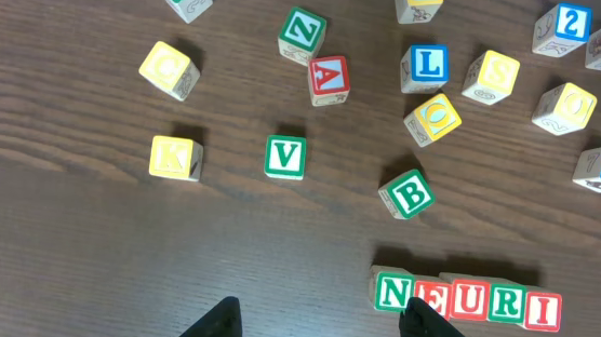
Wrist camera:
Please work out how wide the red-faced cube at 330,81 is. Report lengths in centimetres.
3.0 cm
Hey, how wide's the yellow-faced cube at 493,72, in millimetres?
37 mm
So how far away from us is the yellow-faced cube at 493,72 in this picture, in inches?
11.1 in
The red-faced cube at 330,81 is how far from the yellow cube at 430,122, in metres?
0.086 m
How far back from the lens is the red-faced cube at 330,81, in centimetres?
27.3 cm
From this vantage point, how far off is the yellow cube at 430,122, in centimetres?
27.7 cm
